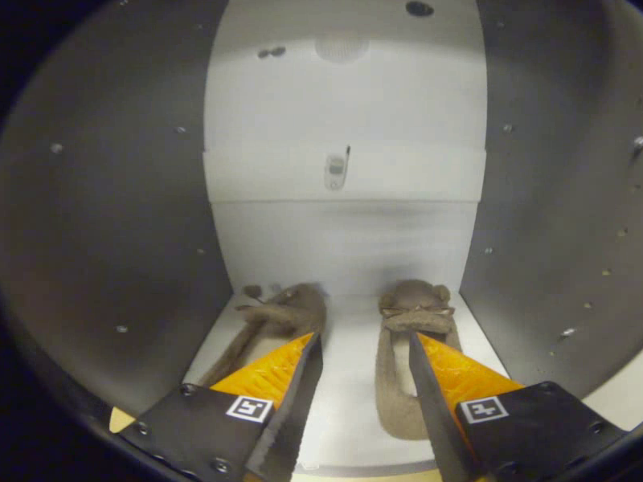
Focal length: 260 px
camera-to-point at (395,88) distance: 236 mm
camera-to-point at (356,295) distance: 364 mm
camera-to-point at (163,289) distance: 229 mm
